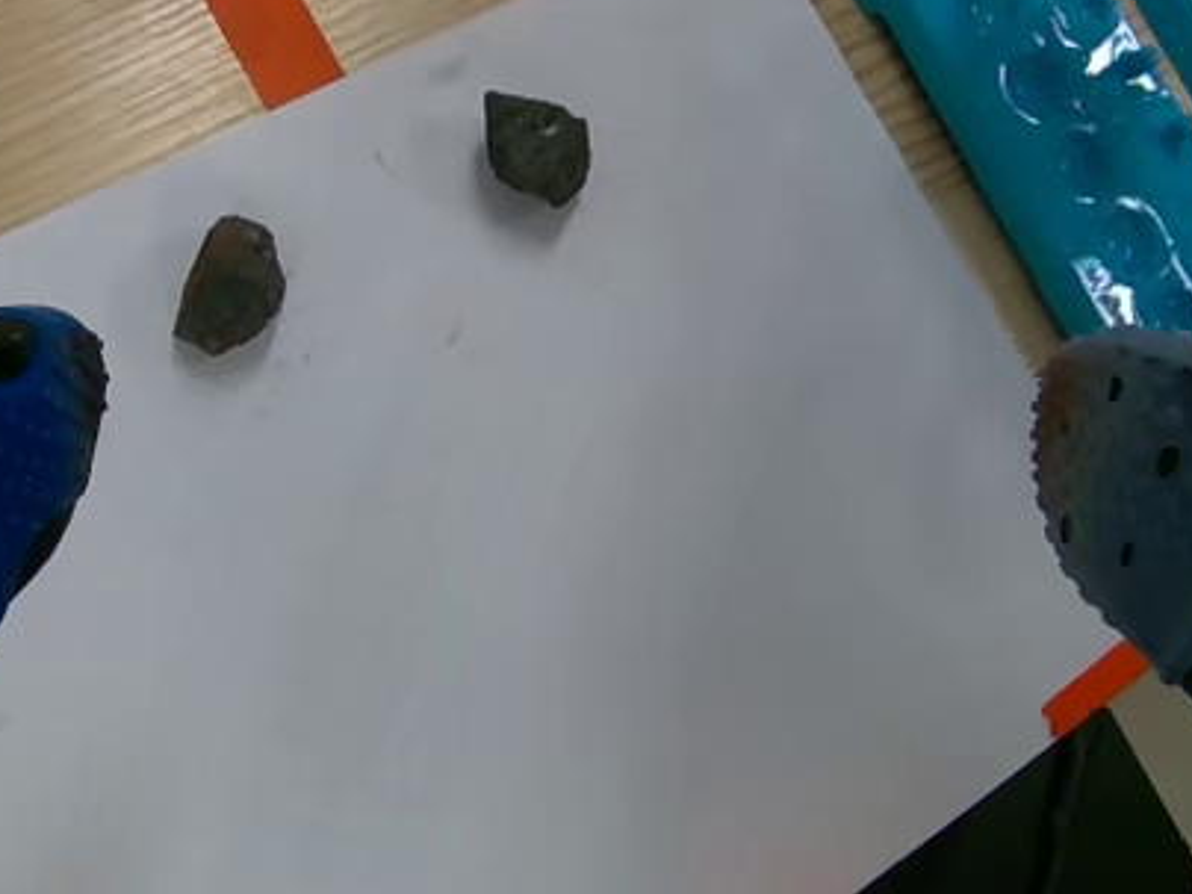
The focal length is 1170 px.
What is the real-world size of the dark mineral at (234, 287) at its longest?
0.028 meters
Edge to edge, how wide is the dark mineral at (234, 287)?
0.018 meters
